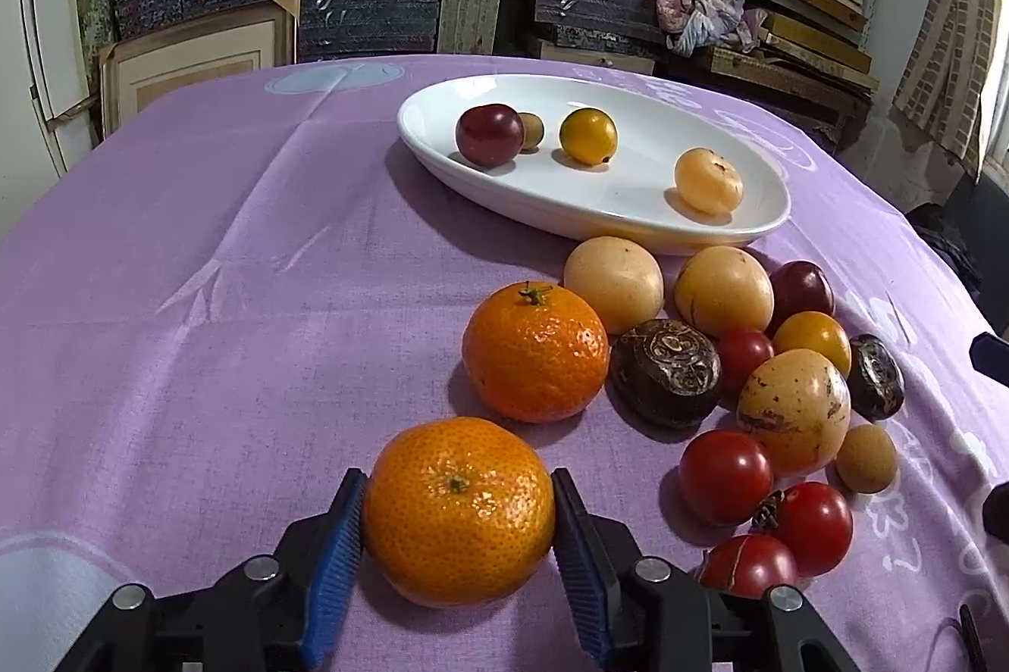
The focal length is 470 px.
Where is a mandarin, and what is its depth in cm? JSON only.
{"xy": [459, 501], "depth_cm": 9.3}
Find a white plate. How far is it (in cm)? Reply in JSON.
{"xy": [628, 196], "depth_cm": 25.5}
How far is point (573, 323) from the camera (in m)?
0.135
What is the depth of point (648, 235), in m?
0.183
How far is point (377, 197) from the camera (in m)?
0.254
